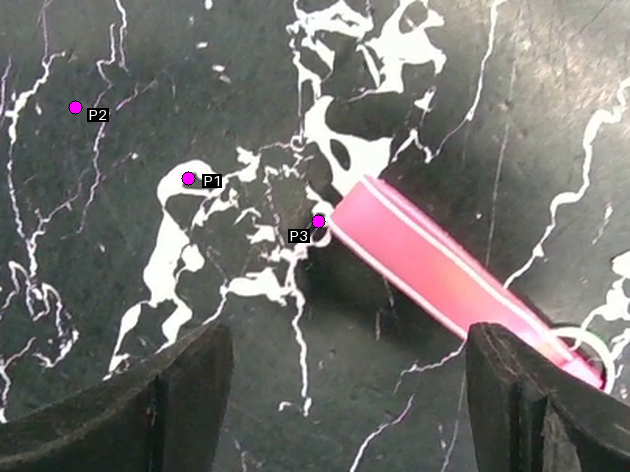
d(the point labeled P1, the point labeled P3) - 4.2 centimeters.
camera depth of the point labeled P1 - 19.6 centimeters.
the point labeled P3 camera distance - 18.9 centimeters.
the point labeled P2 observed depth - 19.8 centimeters.
